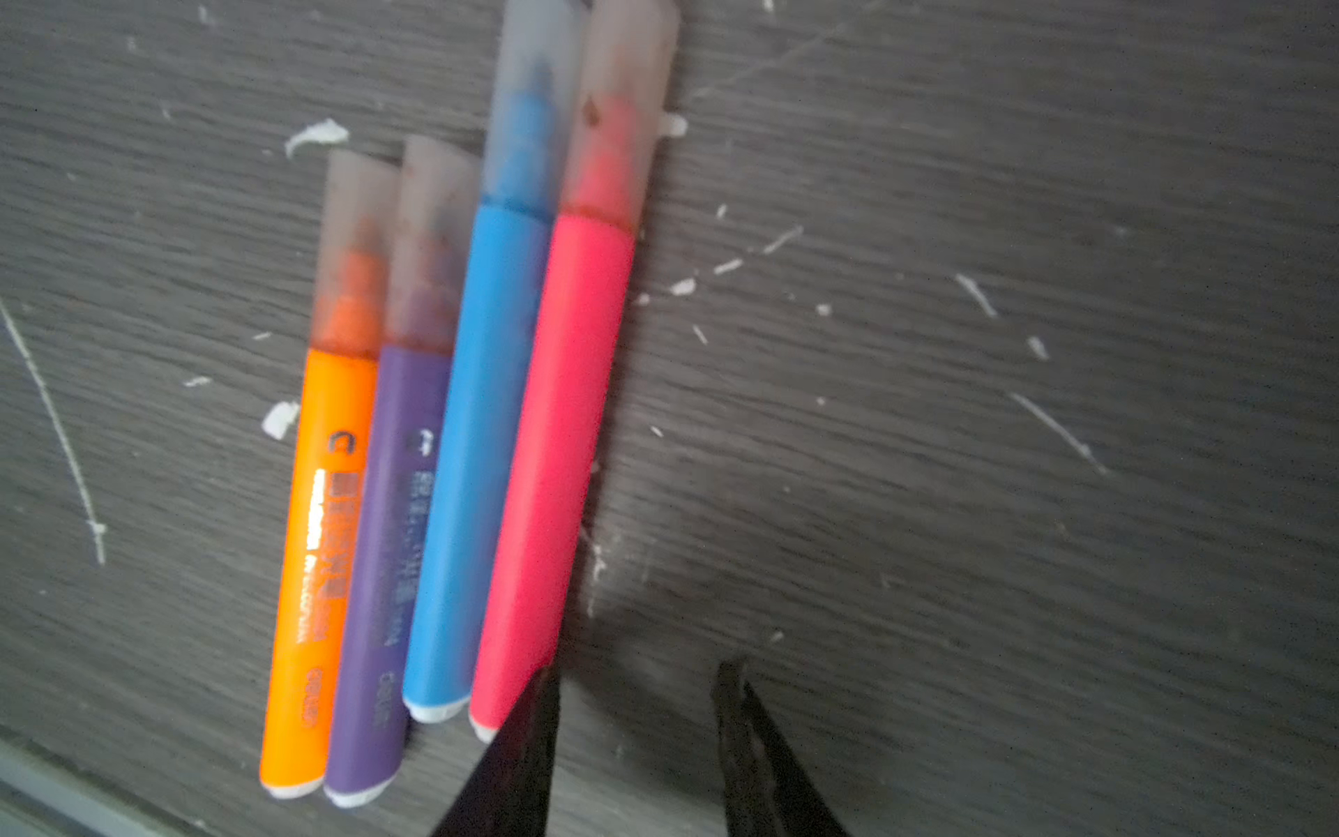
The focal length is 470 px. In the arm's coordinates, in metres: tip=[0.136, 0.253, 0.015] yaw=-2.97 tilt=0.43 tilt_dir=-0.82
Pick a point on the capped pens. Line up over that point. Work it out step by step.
Capped pens: pixel (471, 434)
Going straight down, the gripper lands at: (647, 667)
Offset right in the picture: about -0.031 m
Offset up in the picture: about 0.049 m
Picture right, in the arm's axes = (cos(yaw), sin(yaw)) = (cos(-2.97), sin(-2.97)) = (-0.985, -0.171)
Picture up, in the arm's axes = (-sin(yaw), cos(yaw)) = (0.171, -0.985)
Move = offset right * picture right + offset up * picture up = -0.031 * (-0.985, -0.171) + 0.049 * (0.171, -0.985) = (0.039, -0.043) m
New position = tip + move = (0.136, 0.253) + (0.039, -0.043) = (0.175, 0.210) m
Length of the move = sqrt(0.039^2 + (-0.043)^2) = 0.058 m
Lined up already (within 0.02 m)? 0.058 >= 0.02, so no
